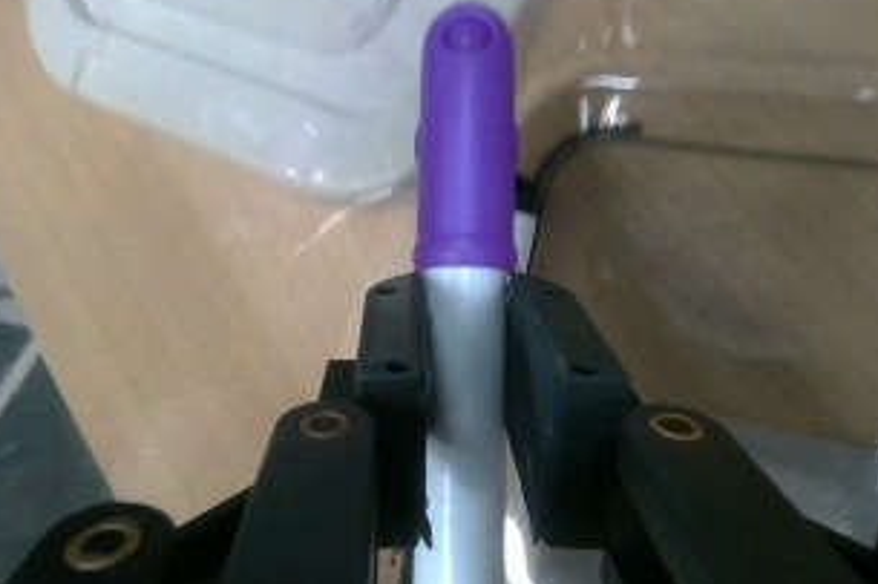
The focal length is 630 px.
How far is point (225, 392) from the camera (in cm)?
19.0
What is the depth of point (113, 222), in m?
0.208
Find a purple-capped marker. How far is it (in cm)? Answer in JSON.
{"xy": [467, 128], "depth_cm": 10.7}
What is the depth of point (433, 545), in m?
0.100
